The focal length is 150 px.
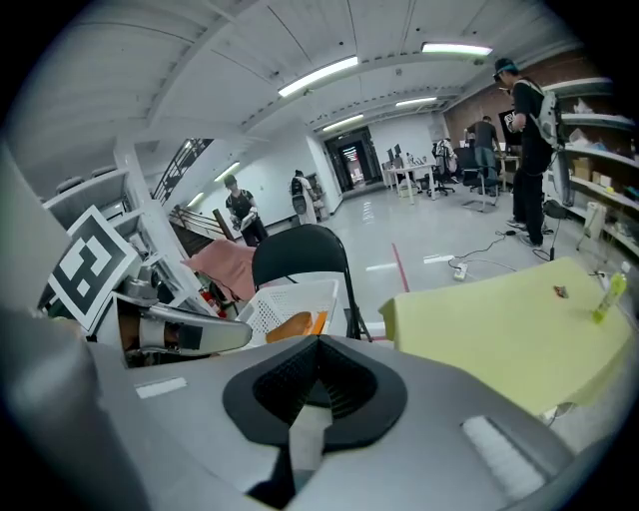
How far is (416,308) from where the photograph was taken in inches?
18.35

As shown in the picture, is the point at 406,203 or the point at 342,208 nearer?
the point at 406,203

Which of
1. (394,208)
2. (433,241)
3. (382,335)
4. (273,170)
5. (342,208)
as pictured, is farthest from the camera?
(342,208)

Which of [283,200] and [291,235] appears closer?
[291,235]

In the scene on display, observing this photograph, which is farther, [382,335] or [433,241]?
[433,241]

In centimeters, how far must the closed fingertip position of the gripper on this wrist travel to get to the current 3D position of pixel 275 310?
58.4

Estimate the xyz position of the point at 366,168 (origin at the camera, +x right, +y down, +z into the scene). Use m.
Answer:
(1.621, -3.206, 4.655)

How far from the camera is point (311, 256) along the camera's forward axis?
561 mm

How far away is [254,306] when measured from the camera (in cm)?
54.8

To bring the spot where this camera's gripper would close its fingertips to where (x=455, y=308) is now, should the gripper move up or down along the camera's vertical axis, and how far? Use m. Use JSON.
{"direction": "down", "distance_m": 0.111}

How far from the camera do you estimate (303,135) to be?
10.821 ft

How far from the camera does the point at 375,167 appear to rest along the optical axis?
4560mm

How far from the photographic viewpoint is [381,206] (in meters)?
3.33

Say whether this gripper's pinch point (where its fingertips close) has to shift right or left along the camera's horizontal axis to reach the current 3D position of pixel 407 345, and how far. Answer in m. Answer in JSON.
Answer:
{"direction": "right", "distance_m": 0.266}

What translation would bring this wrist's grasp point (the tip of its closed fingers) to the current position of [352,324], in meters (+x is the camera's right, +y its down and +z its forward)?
(0.124, 0.179, 0.405)

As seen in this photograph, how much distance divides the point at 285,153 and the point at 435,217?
12.870 feet

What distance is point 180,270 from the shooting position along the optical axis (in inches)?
49.46

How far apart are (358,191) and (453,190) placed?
3.12 m

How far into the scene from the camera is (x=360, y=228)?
2.58 m

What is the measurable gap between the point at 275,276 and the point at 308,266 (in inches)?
6.55

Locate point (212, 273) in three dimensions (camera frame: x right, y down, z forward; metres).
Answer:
(-0.832, 0.106, 1.018)

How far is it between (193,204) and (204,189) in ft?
2.69

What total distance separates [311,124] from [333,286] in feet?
17.12

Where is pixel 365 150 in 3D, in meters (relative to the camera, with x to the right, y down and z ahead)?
(1.552, -3.747, 4.356)

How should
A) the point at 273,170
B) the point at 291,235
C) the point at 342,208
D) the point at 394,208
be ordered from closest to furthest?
the point at 291,235 → the point at 394,208 → the point at 273,170 → the point at 342,208

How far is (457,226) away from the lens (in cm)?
150.7

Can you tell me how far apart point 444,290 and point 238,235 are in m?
6.04
